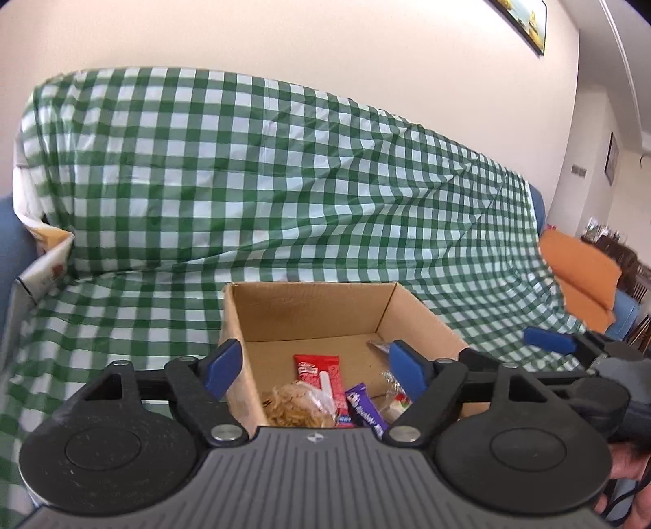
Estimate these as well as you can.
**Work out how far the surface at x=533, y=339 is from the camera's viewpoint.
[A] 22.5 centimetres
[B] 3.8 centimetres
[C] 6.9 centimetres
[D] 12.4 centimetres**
A

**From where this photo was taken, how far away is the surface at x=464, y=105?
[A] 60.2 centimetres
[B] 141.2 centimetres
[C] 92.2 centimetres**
C

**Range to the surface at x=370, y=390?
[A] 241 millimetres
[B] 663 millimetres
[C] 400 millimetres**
C

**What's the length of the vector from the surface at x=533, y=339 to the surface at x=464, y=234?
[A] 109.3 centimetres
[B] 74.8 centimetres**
B

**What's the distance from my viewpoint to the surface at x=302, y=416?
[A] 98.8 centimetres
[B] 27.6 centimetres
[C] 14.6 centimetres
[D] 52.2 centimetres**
B

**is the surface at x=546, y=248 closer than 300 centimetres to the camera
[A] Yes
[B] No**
A

